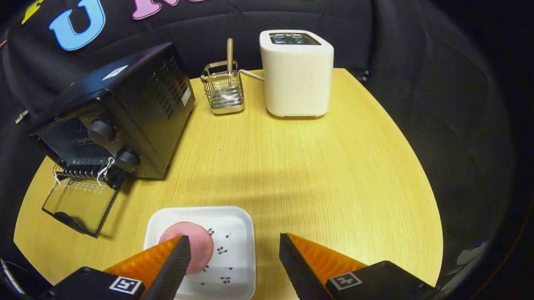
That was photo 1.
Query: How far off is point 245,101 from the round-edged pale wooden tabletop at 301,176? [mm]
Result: 248 mm
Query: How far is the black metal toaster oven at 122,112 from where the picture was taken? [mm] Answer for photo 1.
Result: 184 mm
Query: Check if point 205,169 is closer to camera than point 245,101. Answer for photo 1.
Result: Yes
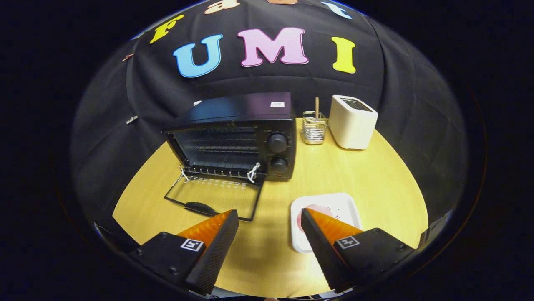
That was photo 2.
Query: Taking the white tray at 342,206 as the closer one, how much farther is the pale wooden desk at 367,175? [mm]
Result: 60 mm
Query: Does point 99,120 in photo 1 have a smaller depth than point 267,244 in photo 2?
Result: Yes
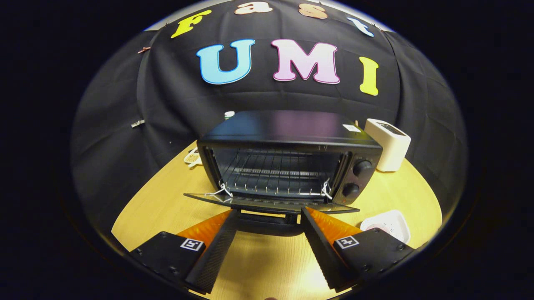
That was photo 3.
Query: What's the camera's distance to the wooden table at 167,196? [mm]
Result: 314 mm
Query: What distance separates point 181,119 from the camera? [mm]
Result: 675 mm
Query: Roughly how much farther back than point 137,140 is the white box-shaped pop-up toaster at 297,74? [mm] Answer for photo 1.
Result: 77 mm
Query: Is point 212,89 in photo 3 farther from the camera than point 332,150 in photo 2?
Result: Yes
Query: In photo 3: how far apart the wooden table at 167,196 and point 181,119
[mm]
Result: 575 mm
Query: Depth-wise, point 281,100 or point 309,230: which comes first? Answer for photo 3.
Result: Point 309,230
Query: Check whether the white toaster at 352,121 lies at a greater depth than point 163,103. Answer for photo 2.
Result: No
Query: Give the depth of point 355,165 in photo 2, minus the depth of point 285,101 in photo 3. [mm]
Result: -287 mm
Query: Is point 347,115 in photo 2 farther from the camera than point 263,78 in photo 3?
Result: No
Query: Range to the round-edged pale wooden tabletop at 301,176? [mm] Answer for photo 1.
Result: 279 mm
